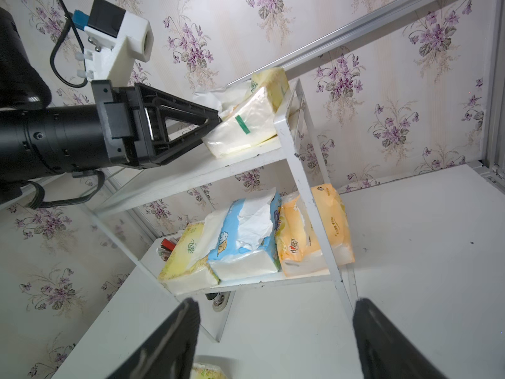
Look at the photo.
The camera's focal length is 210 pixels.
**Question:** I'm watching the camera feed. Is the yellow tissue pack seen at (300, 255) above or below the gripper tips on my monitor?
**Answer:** above

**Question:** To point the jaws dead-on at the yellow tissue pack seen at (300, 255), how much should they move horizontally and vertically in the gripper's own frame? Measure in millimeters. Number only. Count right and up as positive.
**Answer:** 35, -109

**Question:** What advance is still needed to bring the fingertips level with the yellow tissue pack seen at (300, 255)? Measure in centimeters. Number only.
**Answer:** 14.9

